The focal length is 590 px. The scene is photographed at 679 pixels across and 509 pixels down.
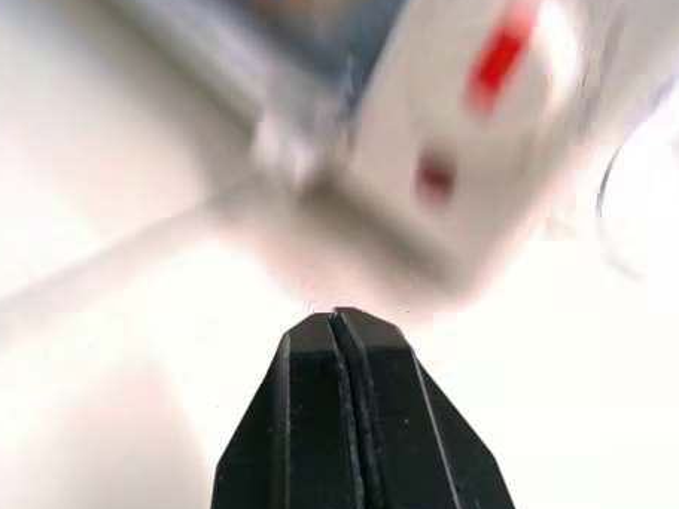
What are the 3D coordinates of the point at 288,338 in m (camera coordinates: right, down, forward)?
(-0.007, 0.012, 0.080)

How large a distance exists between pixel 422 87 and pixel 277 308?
74mm

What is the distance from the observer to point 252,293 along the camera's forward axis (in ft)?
0.58

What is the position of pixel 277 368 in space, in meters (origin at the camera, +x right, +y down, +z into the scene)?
(-0.008, 0.015, 0.075)

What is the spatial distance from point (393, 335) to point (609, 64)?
93mm

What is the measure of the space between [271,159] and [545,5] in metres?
0.08

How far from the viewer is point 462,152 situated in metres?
0.16

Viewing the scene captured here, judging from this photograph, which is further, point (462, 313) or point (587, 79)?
point (462, 313)

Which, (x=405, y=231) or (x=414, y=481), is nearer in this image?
(x=414, y=481)

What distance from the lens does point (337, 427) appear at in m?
0.07

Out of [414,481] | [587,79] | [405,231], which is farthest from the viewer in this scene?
[405,231]

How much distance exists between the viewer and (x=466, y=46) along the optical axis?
0.471 feet

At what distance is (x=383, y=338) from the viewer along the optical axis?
80 mm

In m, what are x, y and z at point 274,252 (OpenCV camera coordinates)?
(-0.021, -0.001, 0.190)

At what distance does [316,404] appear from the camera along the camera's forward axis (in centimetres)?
6.8

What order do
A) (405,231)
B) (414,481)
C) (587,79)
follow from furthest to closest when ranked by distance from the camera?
(405,231), (587,79), (414,481)

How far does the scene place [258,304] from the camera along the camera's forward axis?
17.4 cm

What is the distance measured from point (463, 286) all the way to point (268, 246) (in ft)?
0.21

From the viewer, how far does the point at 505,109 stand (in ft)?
0.47

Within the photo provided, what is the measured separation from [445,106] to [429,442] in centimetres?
10.7

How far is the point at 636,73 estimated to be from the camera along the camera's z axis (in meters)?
0.14
